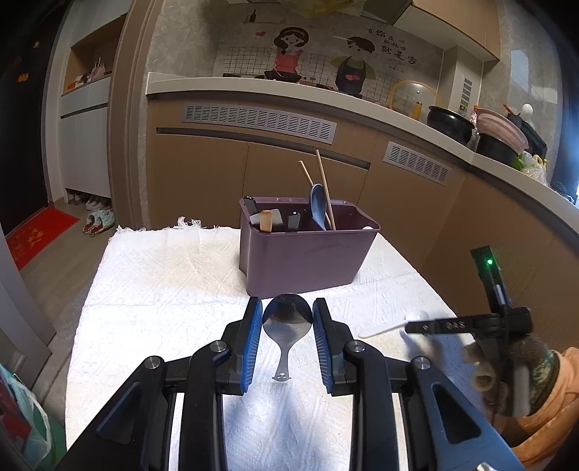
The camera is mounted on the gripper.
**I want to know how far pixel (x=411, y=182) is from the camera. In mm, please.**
728

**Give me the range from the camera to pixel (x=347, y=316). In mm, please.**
294

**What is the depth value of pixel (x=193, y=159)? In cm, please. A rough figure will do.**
81

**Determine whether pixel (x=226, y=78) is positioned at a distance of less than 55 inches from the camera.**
yep

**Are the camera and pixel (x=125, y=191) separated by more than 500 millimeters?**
yep

